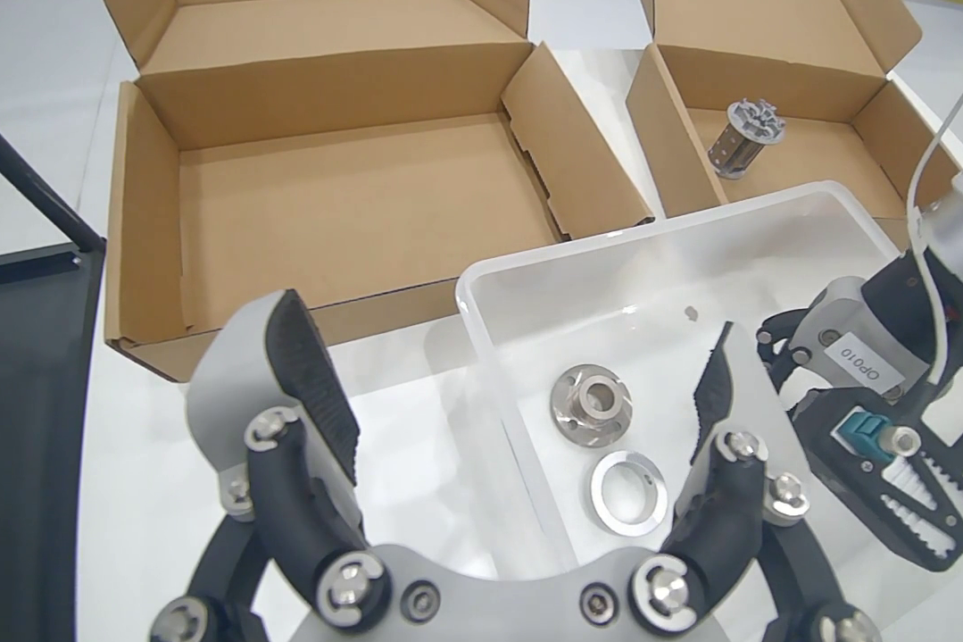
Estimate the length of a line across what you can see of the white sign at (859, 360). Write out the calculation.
Real size ≈ 3.4 cm
Edge pixels: (836, 341), (892, 388)
Apparent size = √((892 - 836)² + (388 - 341)²) = 73 px
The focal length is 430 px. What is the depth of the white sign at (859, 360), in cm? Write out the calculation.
Distance from the camera = focal length · real size / apparent size = 430 · 3.4 / 73 = 20.0 cm
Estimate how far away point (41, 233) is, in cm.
77.9
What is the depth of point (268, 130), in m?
0.362
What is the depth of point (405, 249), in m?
0.343
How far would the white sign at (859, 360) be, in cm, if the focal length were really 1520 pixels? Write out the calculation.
Distance from the camera = focal length · real size / apparent size = 1520 · 3.4 / 73 = 70.8 cm
